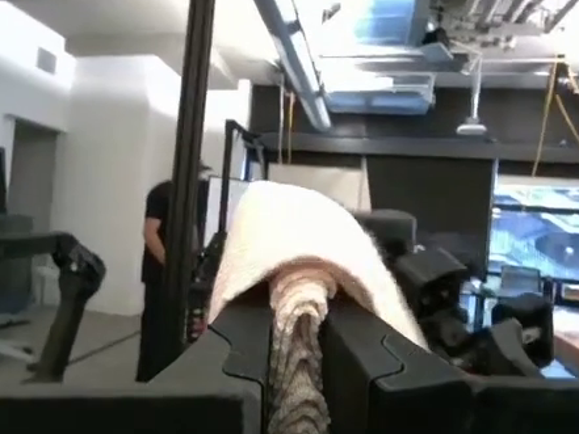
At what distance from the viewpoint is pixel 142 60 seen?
4.774 metres

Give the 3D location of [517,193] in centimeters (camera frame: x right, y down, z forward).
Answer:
(238.3, -24.7, 463.5)

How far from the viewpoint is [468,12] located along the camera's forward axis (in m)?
3.094

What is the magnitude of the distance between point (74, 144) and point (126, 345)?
250.5cm

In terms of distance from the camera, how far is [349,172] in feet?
17.072

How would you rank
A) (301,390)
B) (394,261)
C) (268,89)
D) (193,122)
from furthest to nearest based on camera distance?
1. (268,89)
2. (193,122)
3. (394,261)
4. (301,390)

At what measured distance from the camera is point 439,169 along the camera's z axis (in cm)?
494.1

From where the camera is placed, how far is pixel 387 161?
5.062 metres

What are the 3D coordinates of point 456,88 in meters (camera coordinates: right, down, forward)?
(1.815, -1.409, 4.807)

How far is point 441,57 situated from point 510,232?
2.188m

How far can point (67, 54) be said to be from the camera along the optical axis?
15.704 ft

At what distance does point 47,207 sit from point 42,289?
98.3 centimetres

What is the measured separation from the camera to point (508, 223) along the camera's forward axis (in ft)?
15.284

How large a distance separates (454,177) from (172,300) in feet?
15.398

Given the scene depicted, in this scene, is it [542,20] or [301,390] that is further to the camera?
[542,20]

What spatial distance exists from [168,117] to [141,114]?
406 millimetres

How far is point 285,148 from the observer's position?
17.064 ft

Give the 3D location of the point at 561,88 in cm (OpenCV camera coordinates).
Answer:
(273.9, -130.1, 449.9)

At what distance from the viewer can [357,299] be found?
96mm

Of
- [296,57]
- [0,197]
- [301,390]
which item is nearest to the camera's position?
[301,390]

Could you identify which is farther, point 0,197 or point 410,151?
point 410,151

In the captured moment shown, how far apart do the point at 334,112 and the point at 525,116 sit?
1.994 meters

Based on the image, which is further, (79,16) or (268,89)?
(268,89)
